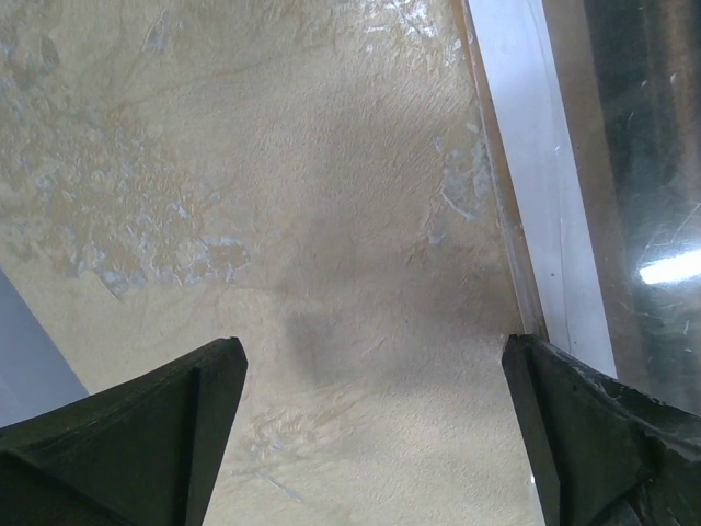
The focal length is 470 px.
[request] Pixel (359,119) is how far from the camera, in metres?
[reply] 0.141
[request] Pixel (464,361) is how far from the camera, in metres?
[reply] 0.156
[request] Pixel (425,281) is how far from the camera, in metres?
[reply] 0.151
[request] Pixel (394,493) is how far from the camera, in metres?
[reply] 0.189
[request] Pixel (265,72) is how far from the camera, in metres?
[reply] 0.146
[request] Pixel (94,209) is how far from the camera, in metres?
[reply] 0.191
